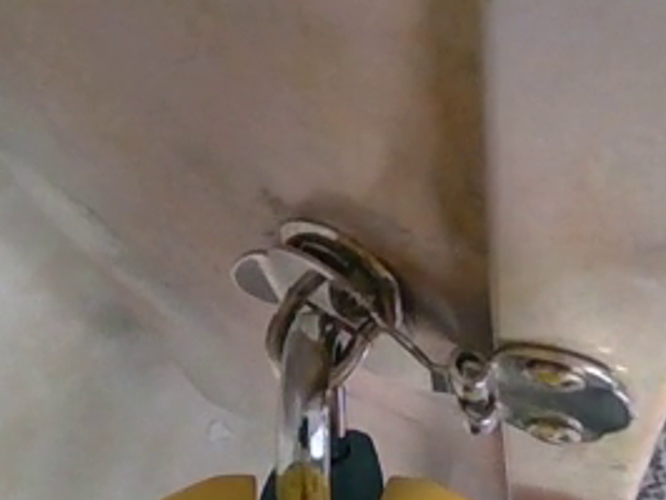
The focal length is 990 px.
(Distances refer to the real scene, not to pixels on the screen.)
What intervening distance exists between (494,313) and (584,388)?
0.44 inches

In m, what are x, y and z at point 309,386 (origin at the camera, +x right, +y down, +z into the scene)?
(-0.002, 0.011, 0.084)

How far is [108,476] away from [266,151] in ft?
0.50

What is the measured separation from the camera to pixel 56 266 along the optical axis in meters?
0.17

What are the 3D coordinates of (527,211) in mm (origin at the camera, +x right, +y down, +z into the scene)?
(14, -3, 73)

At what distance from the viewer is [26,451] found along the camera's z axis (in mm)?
186

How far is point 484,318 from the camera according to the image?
9.0cm

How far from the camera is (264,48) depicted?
73 millimetres

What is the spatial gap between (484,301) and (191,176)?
0.03 m

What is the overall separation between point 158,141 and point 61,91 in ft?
0.04

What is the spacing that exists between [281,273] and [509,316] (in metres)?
0.02

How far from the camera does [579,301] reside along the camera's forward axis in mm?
80

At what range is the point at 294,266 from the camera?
92mm

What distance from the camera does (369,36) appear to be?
6.6 centimetres

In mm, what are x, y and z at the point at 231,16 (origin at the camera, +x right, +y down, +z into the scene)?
(-7, -17, 72)

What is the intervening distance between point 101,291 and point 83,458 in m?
0.04

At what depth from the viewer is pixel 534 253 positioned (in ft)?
0.25

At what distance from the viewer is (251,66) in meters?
0.07
